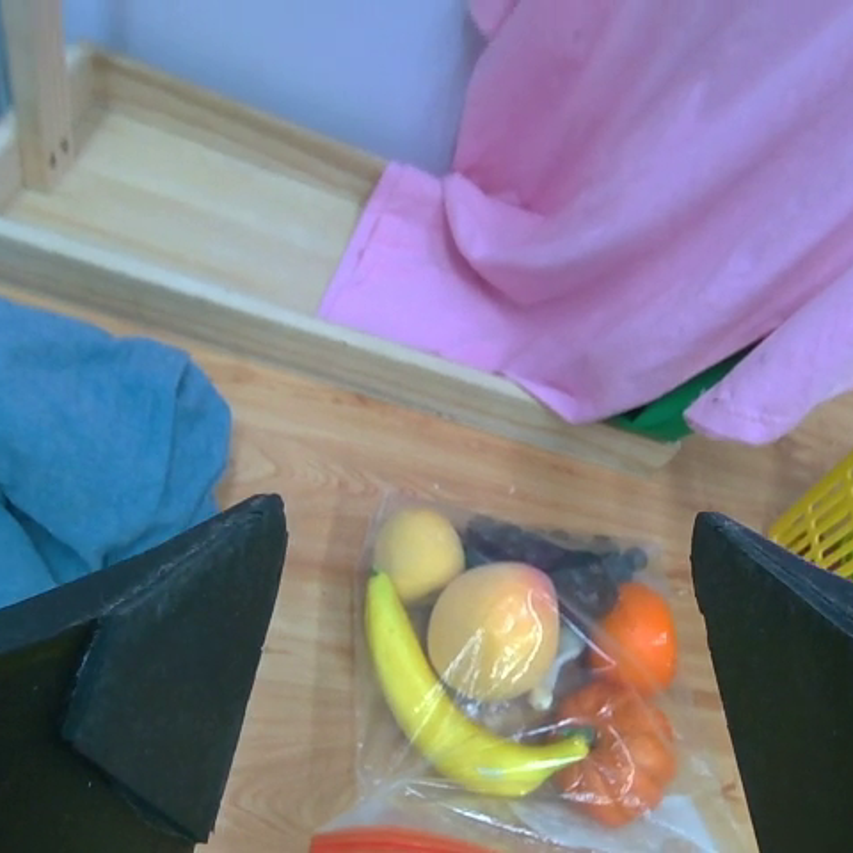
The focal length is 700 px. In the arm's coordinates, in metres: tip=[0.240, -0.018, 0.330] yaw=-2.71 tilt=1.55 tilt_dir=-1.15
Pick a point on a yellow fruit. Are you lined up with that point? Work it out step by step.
Yellow fruit: pixel (416, 551)
Where the gripper would land, going straight down: (275, 793)
Error right in the image ≈ 0.051 m
Error up in the image ≈ 0.135 m
Image right, in the arm's axes = (cos(yaw), sin(yaw)) = (cos(-2.71), sin(-2.71)) = (-0.908, -0.418)
Image up, in the arm's axes = (-sin(yaw), cos(yaw)) = (0.418, -0.908)
Move = error right × image right + error up × image up = 0.051 × (-0.908, -0.418) + 0.135 × (0.418, -0.908) = (0.010, -0.144) m
Goal = tip + move = (0.240, -0.018) + (0.010, -0.144) = (0.250, -0.162) m
Distance to move = √(0.010² + (-0.144)²) = 0.144 m
Lined up (within 0.02 m)? 0.144 ≥ 0.02, so no
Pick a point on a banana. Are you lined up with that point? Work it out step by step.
Banana: pixel (491, 765)
Where the gripper would land, going straight down: (275, 793)
Error right in the image ≈ 0.113 m
Error up in the image ≈ 0.020 m
Image right, in the arm's axes = (cos(yaw), sin(yaw)) = (cos(-2.71), sin(-2.71)) = (-0.908, -0.418)
Image up, in the arm's axes = (-sin(yaw), cos(yaw)) = (0.418, -0.908)
Move = error right × image right + error up × image up = 0.113 × (-0.908, -0.418) + 0.020 × (0.418, -0.908) = (-0.094, -0.065) m
Goal = tip + move = (0.240, -0.018) + (-0.094, -0.065) = (0.146, -0.083) m
Distance to move = √((-0.094)² + (-0.065)²) = 0.114 m
Lined up (within 0.02 m)? 0.114 ≥ 0.02, so no
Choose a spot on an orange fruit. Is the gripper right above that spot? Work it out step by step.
Orange fruit: pixel (633, 653)
Where the gripper would land, going straight down: (275, 793)
Error right in the image ≈ 0.198 m
Error up in the image ≈ 0.090 m
Image right, in the arm's axes = (cos(yaw), sin(yaw)) = (cos(-2.71), sin(-2.71)) = (-0.908, -0.418)
Image up, in the arm's axes = (-sin(yaw), cos(yaw)) = (0.418, -0.908)
Move = error right × image right + error up × image up = 0.198 × (-0.908, -0.418) + 0.090 × (0.418, -0.908) = (-0.142, -0.164) m
Goal = tip + move = (0.240, -0.018) + (-0.142, -0.164) = (0.098, -0.182) m
Distance to move = √((-0.142)² + (-0.164)²) = 0.217 m
Lined up (within 0.02 m)? 0.217 ≥ 0.02, so no
